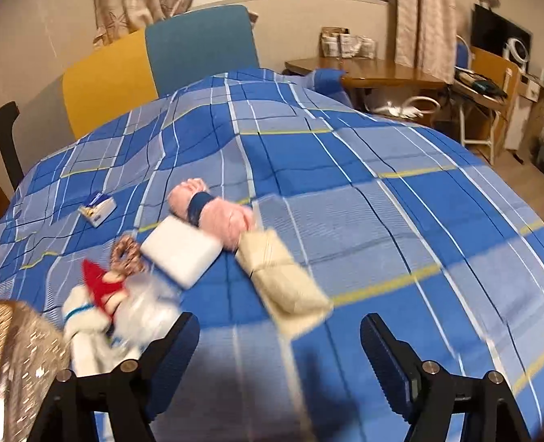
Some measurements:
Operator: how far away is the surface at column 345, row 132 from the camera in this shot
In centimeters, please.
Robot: 41.6 cm
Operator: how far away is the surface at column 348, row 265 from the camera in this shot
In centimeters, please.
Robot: 22.8 cm
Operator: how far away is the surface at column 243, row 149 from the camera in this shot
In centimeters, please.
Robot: 38.6 cm
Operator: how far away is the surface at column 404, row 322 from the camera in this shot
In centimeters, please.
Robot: 17.6 cm
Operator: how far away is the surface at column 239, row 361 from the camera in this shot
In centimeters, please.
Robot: 17.5 cm
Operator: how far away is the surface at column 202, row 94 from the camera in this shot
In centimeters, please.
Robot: 54.7 cm
